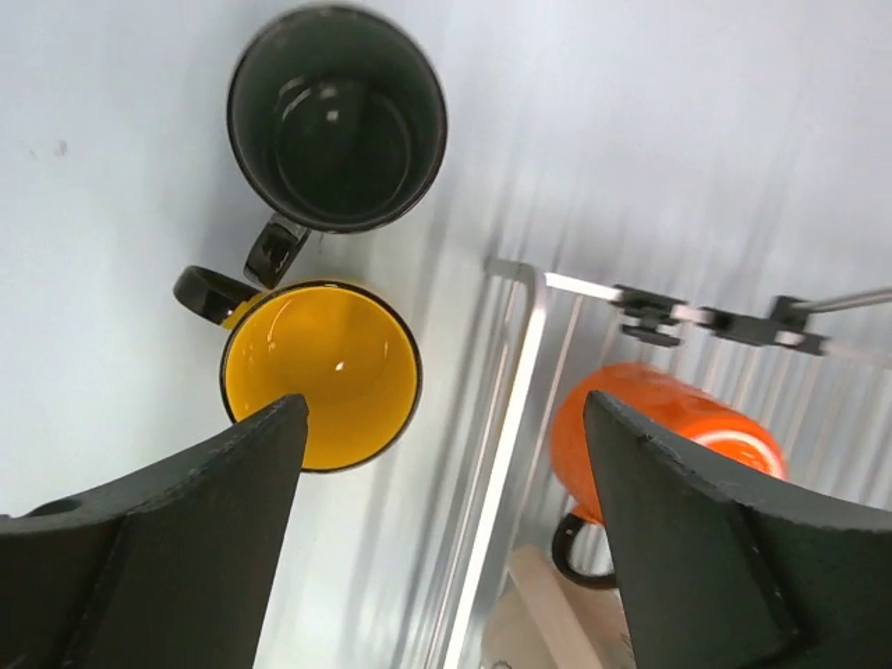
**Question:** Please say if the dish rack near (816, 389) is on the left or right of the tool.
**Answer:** Right

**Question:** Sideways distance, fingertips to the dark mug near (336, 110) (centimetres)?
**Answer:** Left 5.9 centimetres

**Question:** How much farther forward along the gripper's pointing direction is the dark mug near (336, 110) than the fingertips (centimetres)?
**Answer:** 20.0 centimetres

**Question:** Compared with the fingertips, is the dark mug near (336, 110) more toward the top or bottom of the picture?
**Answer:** Top

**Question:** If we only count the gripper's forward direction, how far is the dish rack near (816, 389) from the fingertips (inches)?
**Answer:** 5.3 inches

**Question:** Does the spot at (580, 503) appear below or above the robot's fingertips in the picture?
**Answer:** Below

